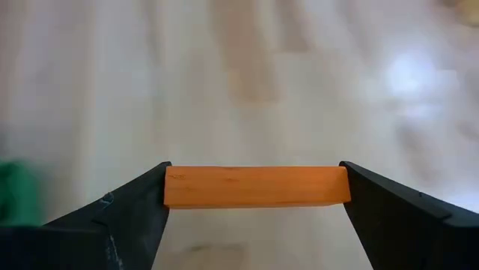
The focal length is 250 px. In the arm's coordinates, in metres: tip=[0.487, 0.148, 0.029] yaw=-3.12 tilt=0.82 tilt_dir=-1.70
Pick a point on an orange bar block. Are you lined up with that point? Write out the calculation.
Orange bar block: pixel (256, 186)
Going straight down, the gripper lands at: (261, 175)
Offset right in the picture ≈ -0.006 m
Offset up in the picture ≈ -0.010 m
Picture right, in the arm's axes = (cos(yaw), sin(yaw)) = (cos(-3.12), sin(-3.12)) = (-1.000, -0.022)
Picture up, in the arm's axes = (-sin(yaw), cos(yaw)) = (0.022, -1.000)
Move = offset right × picture right + offset up × picture up = -0.006 × (-1.000, -0.022) + (-0.010) × (0.022, -1.000) = (0.006, 0.010) m
Goal = tip + move = (0.487, 0.148) + (0.006, 0.010) = (0.493, 0.158) m
Length of the move = √(0.006² + 0.010²) = 0.012 m
Lined up (within 0.02 m)? 0.012 < 0.02, so yes
